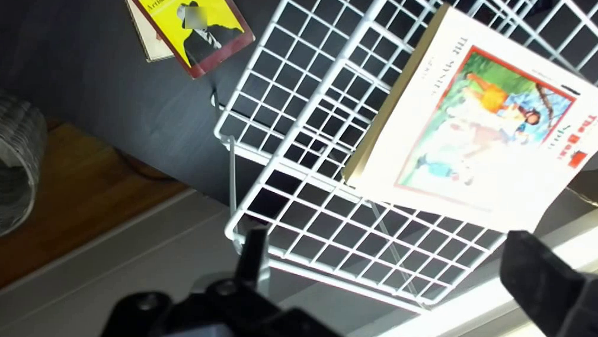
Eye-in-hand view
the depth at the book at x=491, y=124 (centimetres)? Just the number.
32.1
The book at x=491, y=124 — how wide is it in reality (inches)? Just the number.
5.3
